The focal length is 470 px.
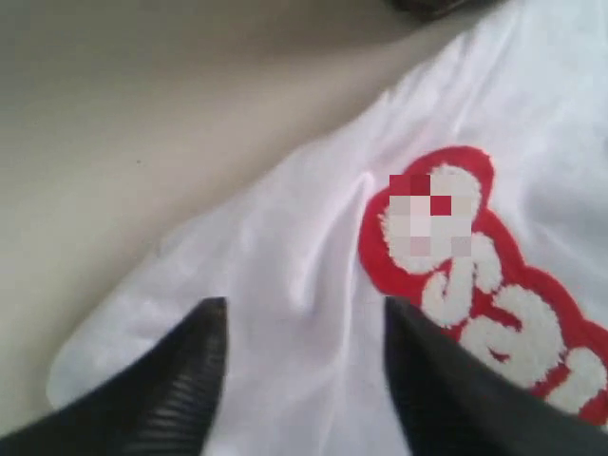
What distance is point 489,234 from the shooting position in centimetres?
21.9

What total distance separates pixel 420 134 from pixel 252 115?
3.27 inches

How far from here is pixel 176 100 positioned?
0.234 metres

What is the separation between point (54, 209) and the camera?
0.742 feet

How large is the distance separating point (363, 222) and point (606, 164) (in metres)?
0.116

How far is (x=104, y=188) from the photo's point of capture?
0.745 ft

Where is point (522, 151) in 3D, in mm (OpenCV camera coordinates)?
(105, -26, 225)

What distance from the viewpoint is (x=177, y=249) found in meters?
0.221

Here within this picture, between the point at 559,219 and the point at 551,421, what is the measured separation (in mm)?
174

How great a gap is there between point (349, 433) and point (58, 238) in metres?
0.161

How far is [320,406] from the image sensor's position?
209 millimetres

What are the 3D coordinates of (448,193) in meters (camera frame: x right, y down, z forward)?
(0.070, -0.006, 0.222)

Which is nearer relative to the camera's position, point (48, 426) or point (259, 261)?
point (48, 426)

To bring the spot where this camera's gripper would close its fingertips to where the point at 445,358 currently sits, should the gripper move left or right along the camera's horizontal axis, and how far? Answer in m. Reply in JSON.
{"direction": "right", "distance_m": 0.024}

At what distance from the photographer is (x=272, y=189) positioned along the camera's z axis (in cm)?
22.5

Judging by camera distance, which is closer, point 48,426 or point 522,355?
point 48,426

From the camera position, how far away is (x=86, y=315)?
0.217 metres

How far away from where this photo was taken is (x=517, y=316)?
0.212 meters

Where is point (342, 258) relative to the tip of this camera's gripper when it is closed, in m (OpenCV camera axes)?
(0.017, -0.008, 0.098)

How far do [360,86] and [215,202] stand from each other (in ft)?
0.301

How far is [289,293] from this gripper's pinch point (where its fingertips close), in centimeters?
9.8

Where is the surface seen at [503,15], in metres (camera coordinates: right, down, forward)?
(0.101, -0.096, 0.237)

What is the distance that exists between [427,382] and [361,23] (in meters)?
0.196

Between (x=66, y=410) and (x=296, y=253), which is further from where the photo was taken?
(x=296, y=253)

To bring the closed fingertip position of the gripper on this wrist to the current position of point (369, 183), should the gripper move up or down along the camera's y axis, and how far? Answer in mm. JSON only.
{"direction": "up", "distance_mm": 43}
